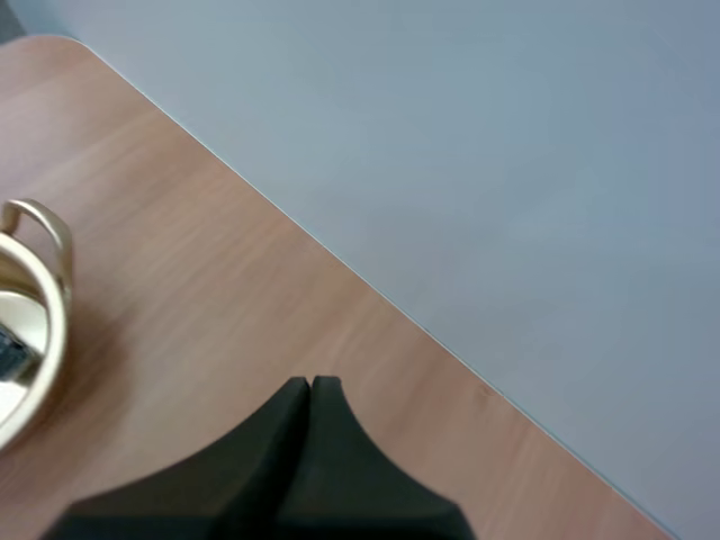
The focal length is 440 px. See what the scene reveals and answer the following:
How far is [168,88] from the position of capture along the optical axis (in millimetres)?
373

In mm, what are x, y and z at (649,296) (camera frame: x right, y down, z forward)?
(131, 10, 197)

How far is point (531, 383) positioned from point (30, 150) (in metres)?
0.472

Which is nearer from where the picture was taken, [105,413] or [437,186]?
[437,186]

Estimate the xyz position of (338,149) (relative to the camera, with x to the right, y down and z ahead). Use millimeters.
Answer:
(-15, -78, 269)

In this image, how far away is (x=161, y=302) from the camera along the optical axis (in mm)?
356

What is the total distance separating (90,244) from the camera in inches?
14.31

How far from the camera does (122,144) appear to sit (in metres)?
0.405

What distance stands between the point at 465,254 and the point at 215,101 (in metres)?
0.219

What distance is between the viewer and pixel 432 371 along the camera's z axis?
376 millimetres

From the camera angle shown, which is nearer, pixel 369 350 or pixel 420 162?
pixel 420 162

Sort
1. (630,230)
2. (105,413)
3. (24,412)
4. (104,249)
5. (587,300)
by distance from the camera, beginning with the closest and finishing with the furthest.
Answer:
(630,230) < (587,300) < (24,412) < (105,413) < (104,249)

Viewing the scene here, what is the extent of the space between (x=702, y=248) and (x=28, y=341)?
415mm

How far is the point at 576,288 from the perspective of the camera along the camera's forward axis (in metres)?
0.225

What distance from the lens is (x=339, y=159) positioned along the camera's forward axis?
27.7 cm

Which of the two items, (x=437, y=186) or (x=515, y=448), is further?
(x=515, y=448)

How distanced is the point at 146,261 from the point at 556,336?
0.321 m

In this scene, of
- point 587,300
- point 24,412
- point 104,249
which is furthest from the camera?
point 104,249

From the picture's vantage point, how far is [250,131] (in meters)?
0.326

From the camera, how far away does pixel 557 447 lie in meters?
0.372

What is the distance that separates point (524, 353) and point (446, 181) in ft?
0.491

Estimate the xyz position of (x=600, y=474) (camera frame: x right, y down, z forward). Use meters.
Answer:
(0.203, 0.171, 0.369)

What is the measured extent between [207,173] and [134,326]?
0.155m
